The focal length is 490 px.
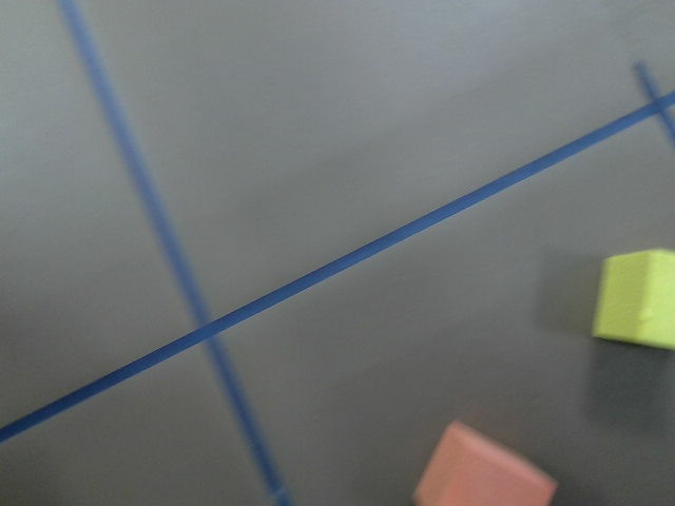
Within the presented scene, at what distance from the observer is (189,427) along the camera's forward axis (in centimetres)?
38.2

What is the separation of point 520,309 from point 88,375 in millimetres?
345

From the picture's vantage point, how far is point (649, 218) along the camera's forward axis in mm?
385

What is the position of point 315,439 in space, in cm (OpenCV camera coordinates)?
(-1.7, 14.1, 37.8)

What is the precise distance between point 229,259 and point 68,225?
0.137 m

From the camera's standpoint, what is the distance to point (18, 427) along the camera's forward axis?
38.6 cm

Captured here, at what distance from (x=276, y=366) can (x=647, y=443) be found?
28.8 centimetres

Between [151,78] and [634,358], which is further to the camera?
[151,78]

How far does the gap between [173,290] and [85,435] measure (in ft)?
0.432

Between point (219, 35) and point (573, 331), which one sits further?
point (219, 35)

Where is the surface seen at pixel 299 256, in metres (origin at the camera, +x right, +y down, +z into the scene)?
(-0.031, 0.001, 0.392)

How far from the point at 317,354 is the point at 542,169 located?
23.2 centimetres

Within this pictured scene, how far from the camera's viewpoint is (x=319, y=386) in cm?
38.2

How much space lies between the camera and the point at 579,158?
1.286 feet

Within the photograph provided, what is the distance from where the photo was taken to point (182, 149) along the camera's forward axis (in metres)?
0.404

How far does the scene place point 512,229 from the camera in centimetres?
38.9

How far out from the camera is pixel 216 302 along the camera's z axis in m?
0.391

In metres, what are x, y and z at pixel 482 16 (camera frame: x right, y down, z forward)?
(0.120, -0.199, 0.406)

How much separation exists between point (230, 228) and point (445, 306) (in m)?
0.182

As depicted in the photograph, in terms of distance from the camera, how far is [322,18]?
411mm
